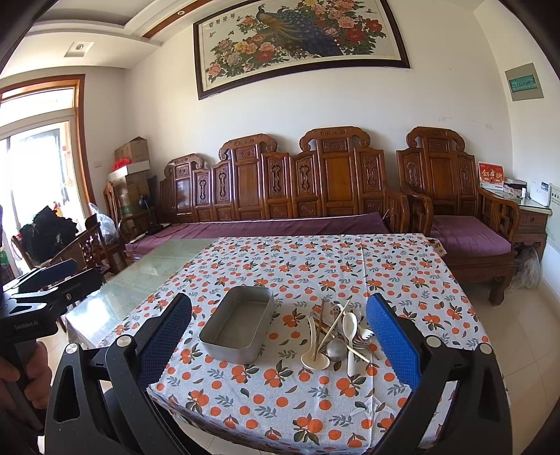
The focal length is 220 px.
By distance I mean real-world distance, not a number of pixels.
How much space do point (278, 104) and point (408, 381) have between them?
1.790m

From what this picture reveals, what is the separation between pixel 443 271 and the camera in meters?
0.535

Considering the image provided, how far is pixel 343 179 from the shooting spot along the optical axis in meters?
1.464

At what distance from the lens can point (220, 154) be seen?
1723mm

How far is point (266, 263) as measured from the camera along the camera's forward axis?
0.776m

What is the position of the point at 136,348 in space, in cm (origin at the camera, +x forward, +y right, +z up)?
(6.5, -5.8, -4.6)

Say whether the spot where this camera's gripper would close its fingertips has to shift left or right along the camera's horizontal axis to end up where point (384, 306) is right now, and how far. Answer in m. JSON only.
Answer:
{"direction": "right", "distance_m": 0.053}

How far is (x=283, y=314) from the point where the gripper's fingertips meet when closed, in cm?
42.2

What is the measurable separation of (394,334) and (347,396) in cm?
31.4

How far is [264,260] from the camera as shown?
0.804 metres

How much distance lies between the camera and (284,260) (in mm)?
782

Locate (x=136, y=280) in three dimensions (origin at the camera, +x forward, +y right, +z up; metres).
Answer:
(0.763, -0.609, -0.189)

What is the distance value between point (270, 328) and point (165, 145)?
2.183 m

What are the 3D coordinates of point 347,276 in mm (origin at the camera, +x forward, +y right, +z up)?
(630, 210, -123)

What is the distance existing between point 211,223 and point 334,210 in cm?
101.6

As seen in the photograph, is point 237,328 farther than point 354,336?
Yes

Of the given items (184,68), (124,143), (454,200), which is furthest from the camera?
(124,143)

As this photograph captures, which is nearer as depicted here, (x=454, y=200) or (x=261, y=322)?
(x=261, y=322)

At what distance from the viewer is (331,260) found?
0.735 meters

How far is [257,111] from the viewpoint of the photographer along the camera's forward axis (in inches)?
60.59

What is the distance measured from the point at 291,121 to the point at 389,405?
1722 millimetres

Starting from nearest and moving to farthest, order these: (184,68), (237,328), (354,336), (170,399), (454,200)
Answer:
(170,399) < (354,336) < (237,328) < (454,200) < (184,68)

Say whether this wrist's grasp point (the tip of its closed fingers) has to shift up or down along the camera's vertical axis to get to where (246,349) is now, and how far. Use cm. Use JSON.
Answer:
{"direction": "down", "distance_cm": 17.7}

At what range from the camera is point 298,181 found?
1.571m

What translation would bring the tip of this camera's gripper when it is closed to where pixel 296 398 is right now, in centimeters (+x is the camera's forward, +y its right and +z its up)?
(16.7, 3.0, -24.5)

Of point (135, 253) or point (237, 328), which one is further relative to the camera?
point (135, 253)

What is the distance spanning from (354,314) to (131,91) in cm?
309.9
